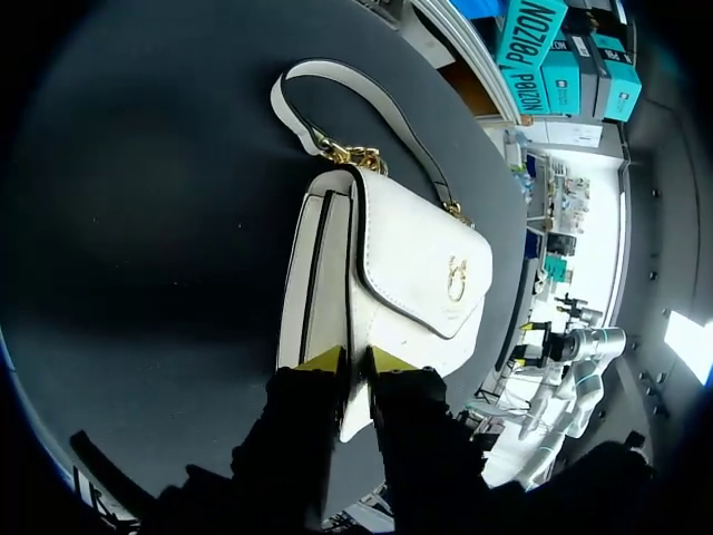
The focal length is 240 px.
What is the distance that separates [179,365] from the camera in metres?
0.09

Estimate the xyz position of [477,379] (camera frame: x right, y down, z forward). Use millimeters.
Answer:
(361, 340, 576)

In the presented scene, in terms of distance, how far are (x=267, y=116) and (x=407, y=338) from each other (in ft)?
0.49

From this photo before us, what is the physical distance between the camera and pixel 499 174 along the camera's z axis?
39.3cm

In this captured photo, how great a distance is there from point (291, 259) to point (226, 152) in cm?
6.8

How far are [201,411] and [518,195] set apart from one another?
2.634ft

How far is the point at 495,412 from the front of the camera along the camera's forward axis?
1.58m

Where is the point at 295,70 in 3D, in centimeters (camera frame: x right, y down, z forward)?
(-3.6, -11.8, 10.3)

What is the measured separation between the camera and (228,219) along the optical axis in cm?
10.5

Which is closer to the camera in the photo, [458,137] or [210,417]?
[210,417]

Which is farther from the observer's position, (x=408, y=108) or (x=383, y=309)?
(x=408, y=108)

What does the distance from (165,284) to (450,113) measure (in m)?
0.32

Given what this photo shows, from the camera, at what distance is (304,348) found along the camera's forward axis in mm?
121

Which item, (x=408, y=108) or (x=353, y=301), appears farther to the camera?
(x=408, y=108)

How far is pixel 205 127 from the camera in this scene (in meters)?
0.08

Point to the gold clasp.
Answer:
(456, 278)

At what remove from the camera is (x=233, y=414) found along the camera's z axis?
118 millimetres

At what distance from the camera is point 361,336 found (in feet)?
0.36
